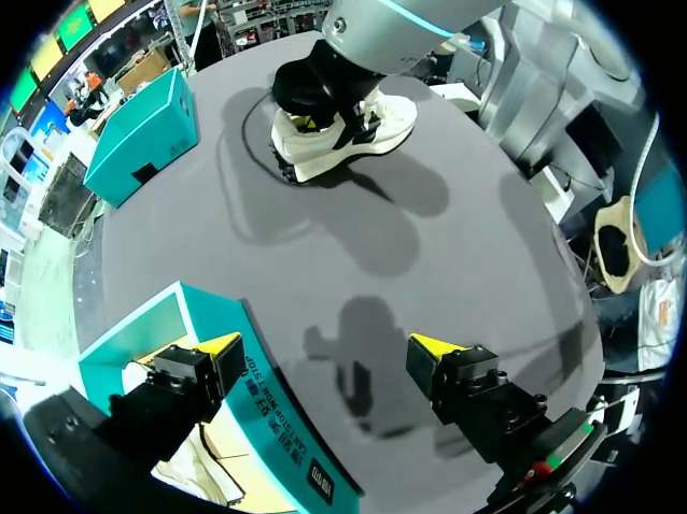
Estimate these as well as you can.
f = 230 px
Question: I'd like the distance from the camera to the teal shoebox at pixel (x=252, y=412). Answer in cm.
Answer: It's about 16.2 cm away.

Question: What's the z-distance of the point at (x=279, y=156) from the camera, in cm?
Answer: Close to 33.0 cm.

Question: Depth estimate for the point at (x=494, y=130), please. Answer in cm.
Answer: 59.6 cm from the camera.

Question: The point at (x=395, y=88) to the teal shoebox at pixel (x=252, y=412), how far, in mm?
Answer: Roughly 679 mm in a straight line.

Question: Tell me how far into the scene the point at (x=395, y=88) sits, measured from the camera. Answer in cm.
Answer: About 45.4 cm.

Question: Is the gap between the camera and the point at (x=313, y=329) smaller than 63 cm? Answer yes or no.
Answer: Yes.

